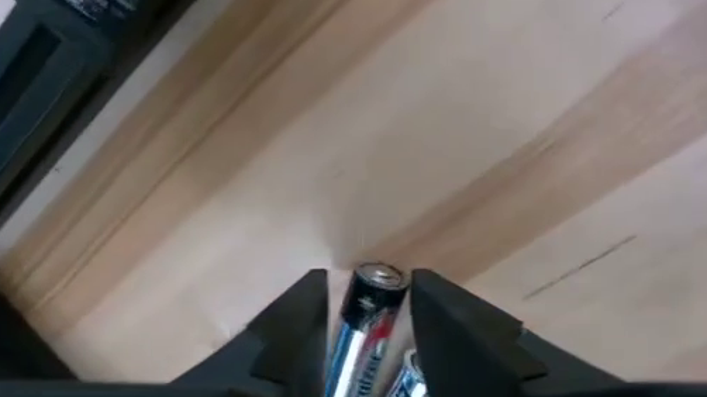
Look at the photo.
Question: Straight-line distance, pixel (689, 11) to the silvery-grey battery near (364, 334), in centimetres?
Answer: Roughly 9.6 centimeters.

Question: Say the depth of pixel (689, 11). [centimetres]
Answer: Roughly 9.0 centimeters.

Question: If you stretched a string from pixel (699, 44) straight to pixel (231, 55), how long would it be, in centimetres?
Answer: Roughly 9.8 centimeters.

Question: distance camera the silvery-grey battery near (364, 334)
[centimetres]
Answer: Roughly 11.4 centimeters.

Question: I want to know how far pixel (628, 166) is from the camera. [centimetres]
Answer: Roughly 9.9 centimeters.

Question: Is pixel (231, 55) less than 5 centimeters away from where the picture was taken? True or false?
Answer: False.

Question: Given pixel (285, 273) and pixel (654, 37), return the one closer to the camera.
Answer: Pixel (654, 37).

